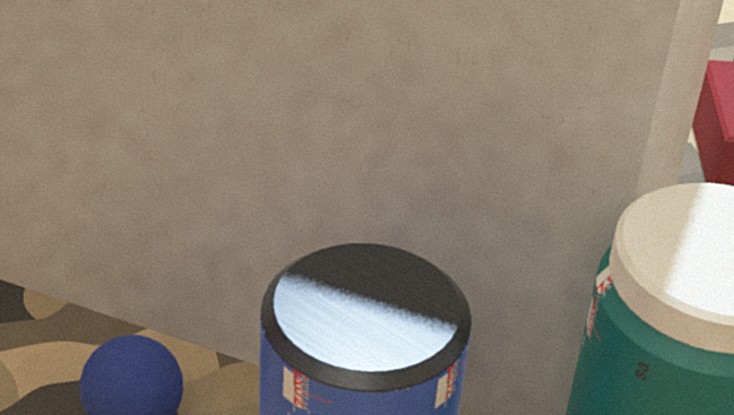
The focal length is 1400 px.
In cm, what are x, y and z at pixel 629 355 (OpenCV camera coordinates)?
(8.0, 4.5, 43.0)

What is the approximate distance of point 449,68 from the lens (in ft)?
1.508

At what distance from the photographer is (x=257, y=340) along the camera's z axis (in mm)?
573

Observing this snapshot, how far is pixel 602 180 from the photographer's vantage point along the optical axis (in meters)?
0.463

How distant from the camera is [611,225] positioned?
0.472m

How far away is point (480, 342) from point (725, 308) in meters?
0.134

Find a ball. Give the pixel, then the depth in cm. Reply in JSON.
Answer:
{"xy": [131, 386], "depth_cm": 52.2}

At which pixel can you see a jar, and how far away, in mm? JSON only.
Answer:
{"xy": [694, 346], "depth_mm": 417}

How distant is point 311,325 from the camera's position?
1.402ft

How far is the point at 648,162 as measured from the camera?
0.477m

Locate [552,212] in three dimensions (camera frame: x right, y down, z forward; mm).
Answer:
(63, 2, 478)

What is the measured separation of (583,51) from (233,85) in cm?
13.0

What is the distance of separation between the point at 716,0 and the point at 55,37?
0.266 meters

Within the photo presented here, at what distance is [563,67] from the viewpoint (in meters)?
0.443

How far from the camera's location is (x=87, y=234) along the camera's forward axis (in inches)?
22.60
